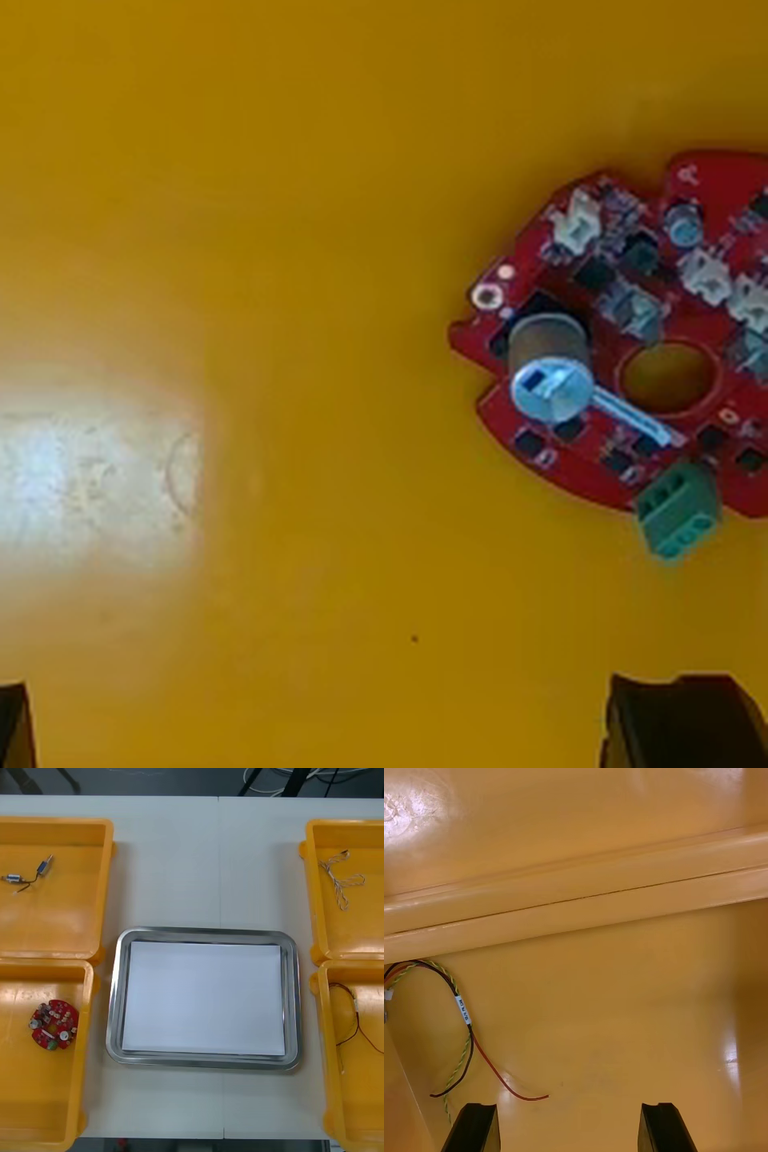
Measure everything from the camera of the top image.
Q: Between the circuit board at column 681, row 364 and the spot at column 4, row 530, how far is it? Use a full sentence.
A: The distance separating the spot at column 4, row 530 and the circuit board at column 681, row 364 is roughly 5.9 in.
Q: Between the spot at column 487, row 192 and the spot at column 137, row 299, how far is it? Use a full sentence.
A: The distance separating the spot at column 137, row 299 and the spot at column 487, row 192 is roughly 2.9 in.
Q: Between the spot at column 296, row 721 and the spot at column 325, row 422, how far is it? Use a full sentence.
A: The distance separating the spot at column 325, row 422 and the spot at column 296, row 721 is roughly 3.4 in.
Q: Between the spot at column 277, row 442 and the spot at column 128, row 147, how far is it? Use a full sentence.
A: The distance separating the spot at column 128, row 147 and the spot at column 277, row 442 is roughly 2.9 in.
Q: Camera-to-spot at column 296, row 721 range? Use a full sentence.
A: The distance between the camera and the spot at column 296, row 721 comes out to 12.8 in.
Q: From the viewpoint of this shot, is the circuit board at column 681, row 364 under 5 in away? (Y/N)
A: N
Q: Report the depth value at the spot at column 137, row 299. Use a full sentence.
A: Relative to the camera, the spot at column 137, row 299 sits at a depth of 10.2 in.
